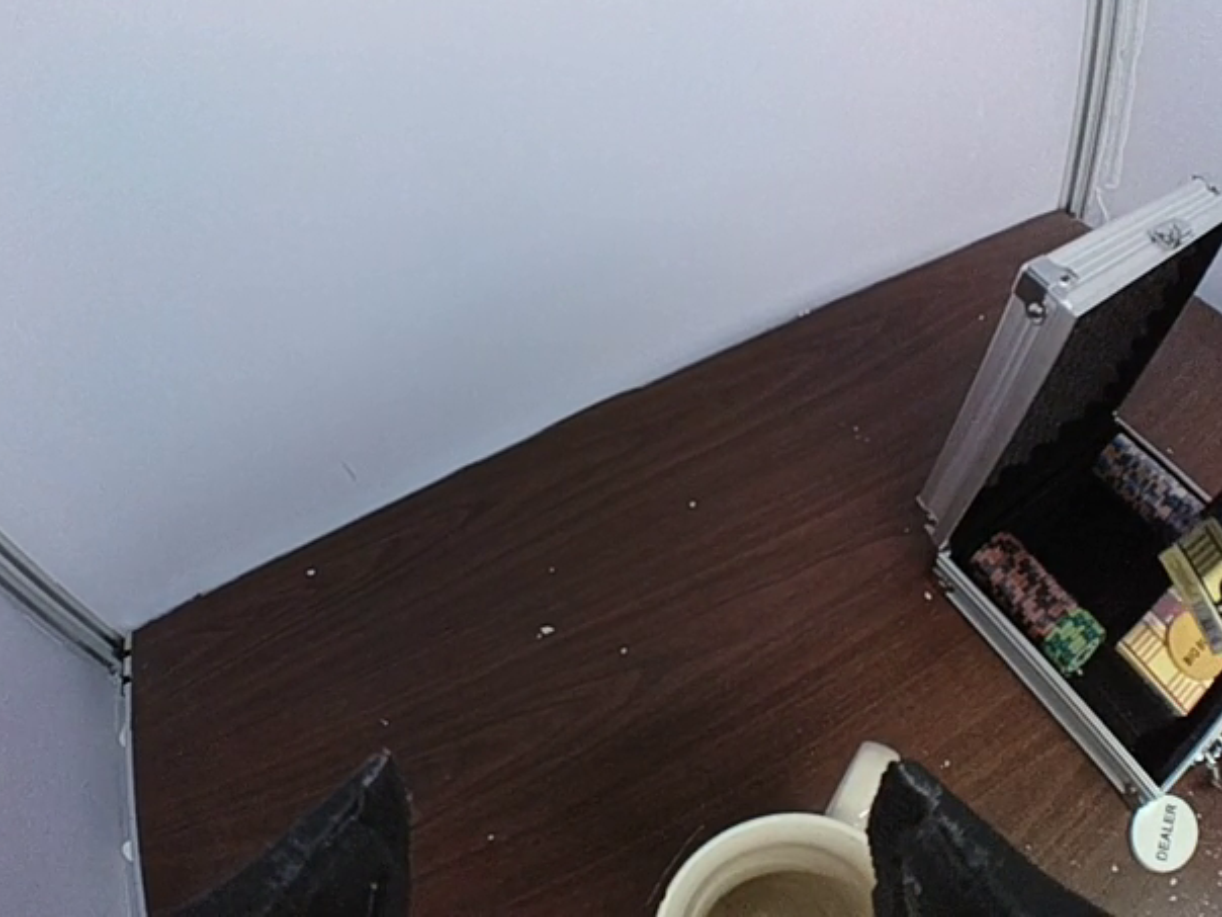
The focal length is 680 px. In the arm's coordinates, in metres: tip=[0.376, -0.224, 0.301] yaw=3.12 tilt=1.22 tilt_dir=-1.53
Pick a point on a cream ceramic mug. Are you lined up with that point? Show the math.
Cream ceramic mug: pixel (773, 855)
Going straight down, the gripper lands: below the picture
Offset right in the picture ≈ 0.023 m
Offset up in the picture ≈ 0.029 m
Picture right, in the arm's axes = (cos(yaw), sin(yaw)) = (cos(3.12), sin(3.12)) = (-1.000, 0.022)
Picture up, in the arm's axes = (-sin(yaw), cos(yaw)) = (-0.022, -1.000)
Move = offset right · picture right + offset up · picture up = 0.023 · (-1.000, 0.022) + 0.029 · (-0.022, -1.000) = (-0.024, -0.028) m
New position = tip + move = (0.376, -0.224) + (-0.024, -0.028) = (0.352, -0.252) m
Length of the move = √((-0.024)² + (-0.028)²) = 0.037 m
Lined up (within 0.02 m)? 0.037 ≥ 0.02, so no
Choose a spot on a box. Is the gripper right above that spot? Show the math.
Box: pixel (1093, 308)
Going straight down, the gripper lands: below the picture
Offset right in the picture ≈ 0.181 m
Offset up in the picture ≈ 0.179 m
Picture right, in the arm's axes = (cos(yaw), sin(yaw)) = (cos(3.12), sin(3.12)) = (-1.000, 0.022)
Picture up, in the arm's axes = (-sin(yaw), cos(yaw)) = (-0.022, -1.000)
Move = offset right · picture right + offset up · picture up = 0.181 · (-1.000, 0.022) + 0.179 · (-0.022, -1.000) = (-0.185, -0.175) m
New position = tip + move = (0.376, -0.224) + (-0.185, -0.175) = (0.191, -0.399) m
Length of the move = √((-0.185)² + (-0.175)²) = 0.255 m
Lined up (within 0.02 m)? 0.255 ≥ 0.02, so no
